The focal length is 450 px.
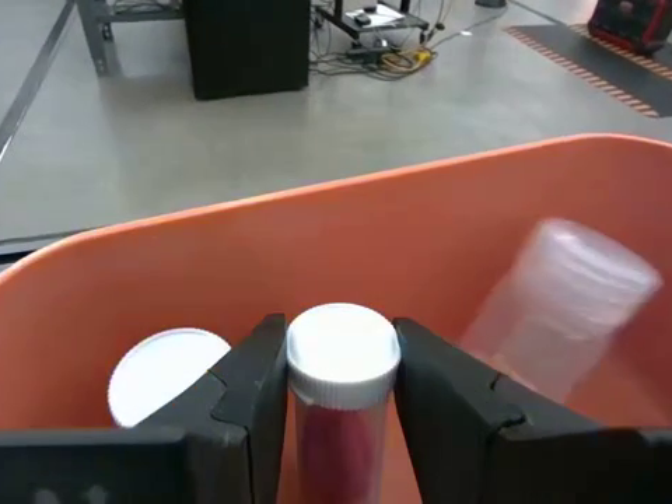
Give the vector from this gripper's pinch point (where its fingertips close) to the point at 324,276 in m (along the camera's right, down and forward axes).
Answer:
(-0.005, -0.013, 0.015)

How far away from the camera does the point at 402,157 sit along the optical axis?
1.895 m

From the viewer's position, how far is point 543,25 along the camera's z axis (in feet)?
10.853

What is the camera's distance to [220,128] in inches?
77.64

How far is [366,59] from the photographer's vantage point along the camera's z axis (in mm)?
2682

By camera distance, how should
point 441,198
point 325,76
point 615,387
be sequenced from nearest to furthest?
point 441,198 → point 615,387 → point 325,76

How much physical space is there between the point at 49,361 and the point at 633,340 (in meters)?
0.175

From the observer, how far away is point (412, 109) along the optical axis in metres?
2.234

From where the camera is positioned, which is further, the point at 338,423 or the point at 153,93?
the point at 153,93

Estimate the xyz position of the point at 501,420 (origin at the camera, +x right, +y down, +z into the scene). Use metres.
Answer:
(0.022, 0.023, 0.062)

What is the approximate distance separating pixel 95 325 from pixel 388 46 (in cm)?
291.1

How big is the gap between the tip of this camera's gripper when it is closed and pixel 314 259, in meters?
0.022

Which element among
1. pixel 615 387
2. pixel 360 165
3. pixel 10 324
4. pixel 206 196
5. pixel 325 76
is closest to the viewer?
pixel 10 324

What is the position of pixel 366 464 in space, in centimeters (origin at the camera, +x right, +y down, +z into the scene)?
(0.7, 4.8, 10.3)

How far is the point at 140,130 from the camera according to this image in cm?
191.4

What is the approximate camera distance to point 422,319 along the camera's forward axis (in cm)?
15.0

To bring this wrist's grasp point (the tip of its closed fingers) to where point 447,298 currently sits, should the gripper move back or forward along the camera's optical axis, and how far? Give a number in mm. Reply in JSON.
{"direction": "forward", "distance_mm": 39}

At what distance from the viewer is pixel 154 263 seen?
103 millimetres

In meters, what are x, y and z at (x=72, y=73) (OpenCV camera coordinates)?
(-1.411, -0.956, 2.309)

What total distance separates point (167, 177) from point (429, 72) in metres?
1.645

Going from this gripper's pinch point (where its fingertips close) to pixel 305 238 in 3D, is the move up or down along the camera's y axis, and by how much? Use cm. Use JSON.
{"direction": "up", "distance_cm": 2.4}

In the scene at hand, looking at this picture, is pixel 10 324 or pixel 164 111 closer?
pixel 10 324

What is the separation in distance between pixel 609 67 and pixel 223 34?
224.9 centimetres

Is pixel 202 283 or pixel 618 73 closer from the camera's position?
pixel 202 283

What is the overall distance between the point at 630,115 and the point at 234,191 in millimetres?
1978

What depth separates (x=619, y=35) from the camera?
3052mm

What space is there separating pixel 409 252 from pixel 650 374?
0.094 metres
